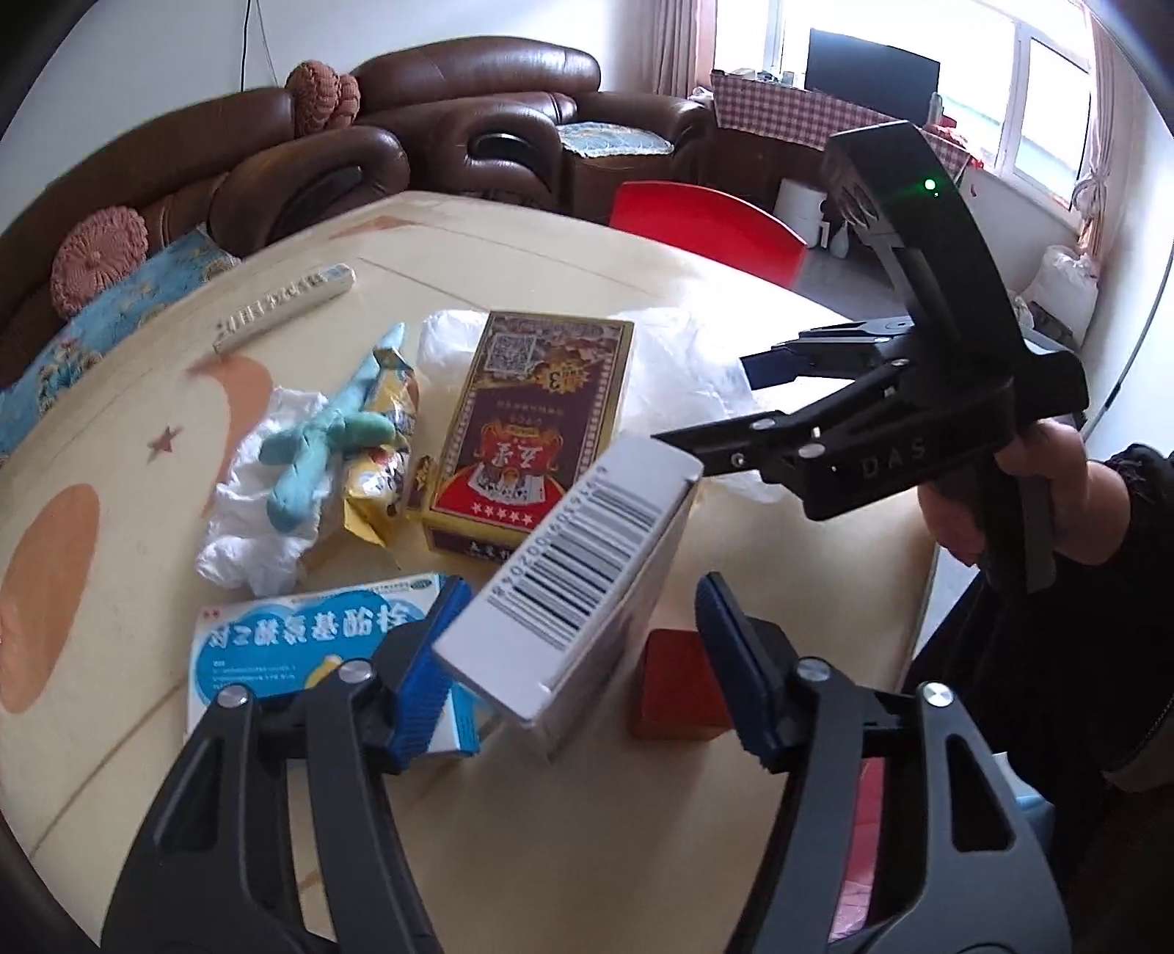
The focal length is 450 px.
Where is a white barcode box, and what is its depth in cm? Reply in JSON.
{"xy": [580, 566], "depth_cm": 7.5}
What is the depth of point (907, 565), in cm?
17.3
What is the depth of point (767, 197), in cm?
182.9
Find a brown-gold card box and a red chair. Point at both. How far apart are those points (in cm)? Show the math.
Brown-gold card box: pixel (536, 434), depth ≈ 15.7 cm
Red chair: pixel (705, 228), depth ≈ 52.2 cm
Gap across the image ≈ 35.5 cm
Depth gap = 52.2 - 15.7 = 36.5 cm
Total distance = √(gap across the image² + depth gap²) = √(35.5² + 36.5²) = 50.9 cm
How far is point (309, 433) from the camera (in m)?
0.16
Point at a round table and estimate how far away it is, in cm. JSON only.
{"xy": [514, 845], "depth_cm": 10.3}
